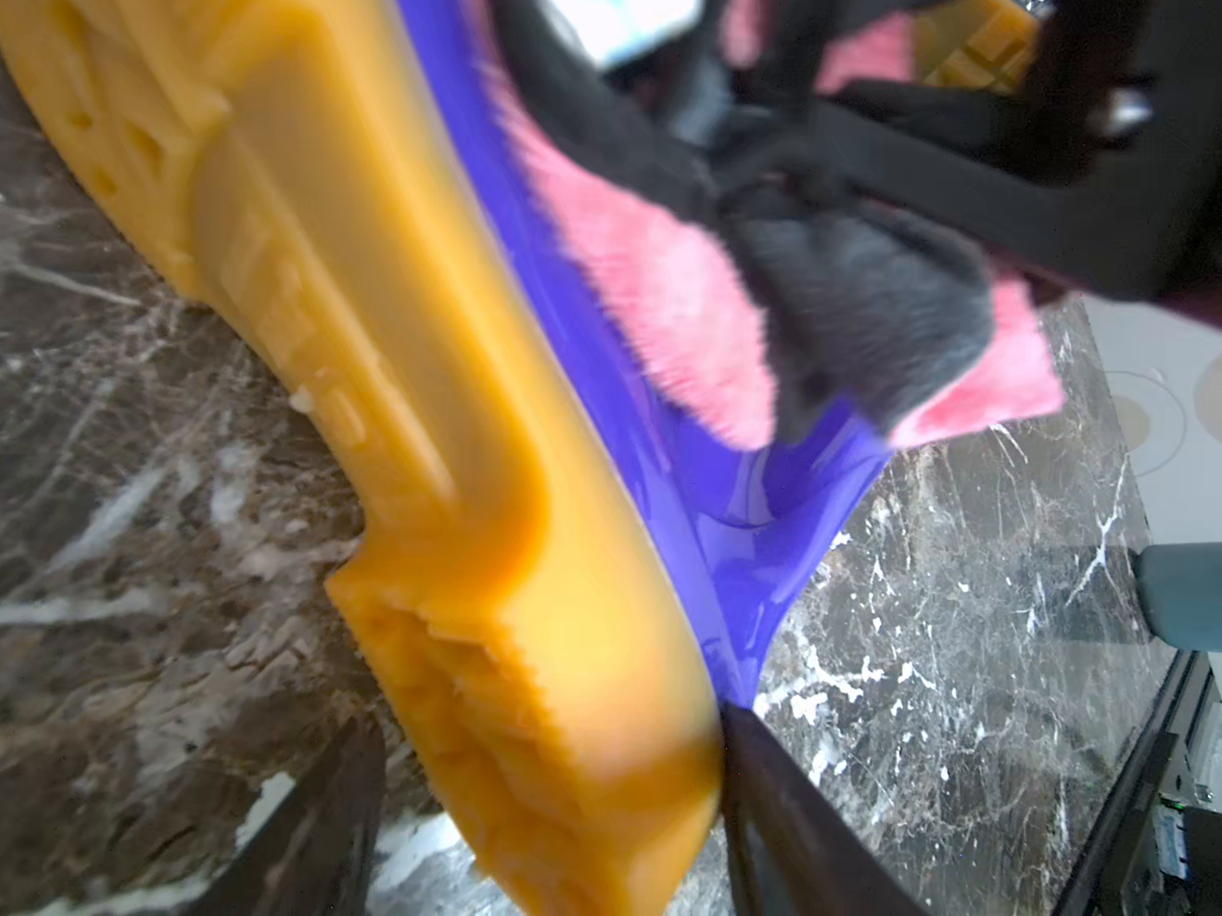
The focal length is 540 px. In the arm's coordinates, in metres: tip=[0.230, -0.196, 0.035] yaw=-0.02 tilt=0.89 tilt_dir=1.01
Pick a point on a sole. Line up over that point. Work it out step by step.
Sole: pixel (224, 89)
Where the gripper would land: (545, 739)
Gap right in the picture ≈ -0.060 m
Gap up in the picture ≈ 0.072 m
Picture right, in the arm's axes = (cos(yaw), sin(yaw)) = (cos(-0.02), sin(-0.02)) = (1.000, -0.020)
Picture up, in the arm's axes = (-sin(yaw), cos(yaw)) = (0.020, 1.000)
Move = gap right × picture right + gap up × picture up = -0.060 × (1.000, -0.020) + 0.072 × (0.020, 1.000) = (-0.059, 0.073) m
New position = tip + move = (0.230, -0.196) + (-0.059, 0.073) = (0.171, -0.123) m
Distance to move = √((-0.059)² + 0.073²) = 0.094 m
Lined up to begin with (within 0.02 m)? 0.094 ≥ 0.02, so no
